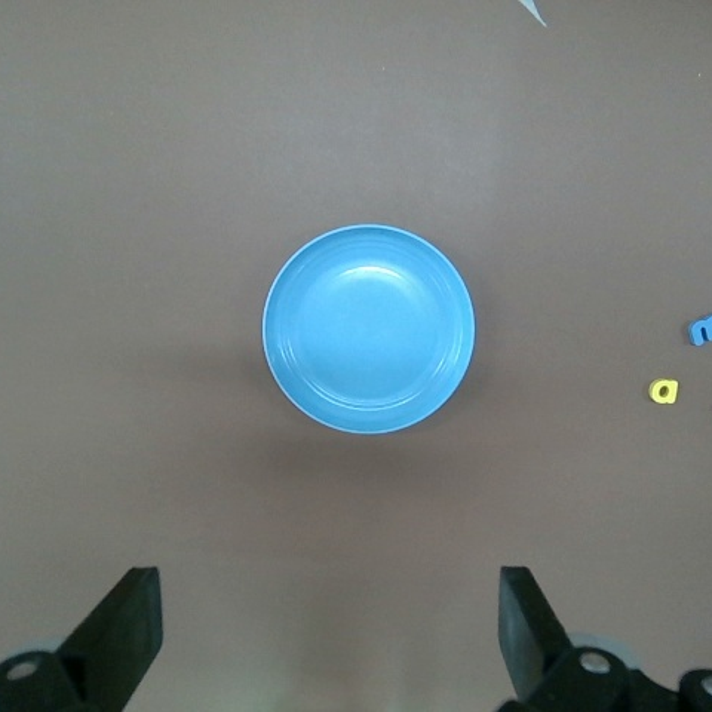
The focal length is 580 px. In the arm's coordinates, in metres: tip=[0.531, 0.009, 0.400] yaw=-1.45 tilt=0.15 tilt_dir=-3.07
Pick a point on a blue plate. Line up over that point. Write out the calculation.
Blue plate: pixel (368, 327)
Going straight down, the gripper lands at: (359, 330)
Error right in the picture ~ 0.008 m
Error up in the picture ~ 0.003 m
Picture right, in the arm's axes = (cos(yaw), sin(yaw)) = (cos(-1.45), sin(-1.45)) = (0.121, -0.993)
Picture up, in the arm's axes = (-sin(yaw), cos(yaw)) = (0.993, 0.121)
Move = error right * picture right + error up * picture up = 0.008 * (0.121, -0.993) + 0.003 * (0.993, 0.121) = (0.004, -0.008) m
Target = tip + move = (0.531, 0.009) + (0.004, -0.008) = (0.535, 0.001) m
Distance to move = sqrt(0.004**2 + (-0.008)**2) = 0.009 m
Lined up to begin with (within 0.02 m)? 0.009 < 0.02, so yes
